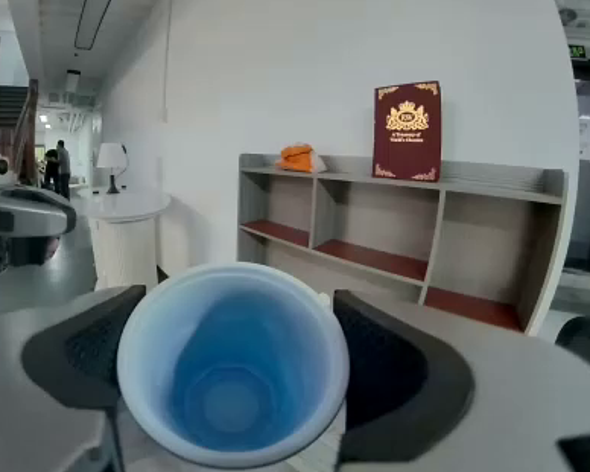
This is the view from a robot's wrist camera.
the blue cup at (231, 366) distance from viewpoint: 11.3 cm.
pixel (163, 366) distance from viewpoint: 8.1 cm.
pixel (181, 157) distance from viewpoint: 123.8 cm.
pixel (341, 40) distance from viewpoint: 57.5 cm.
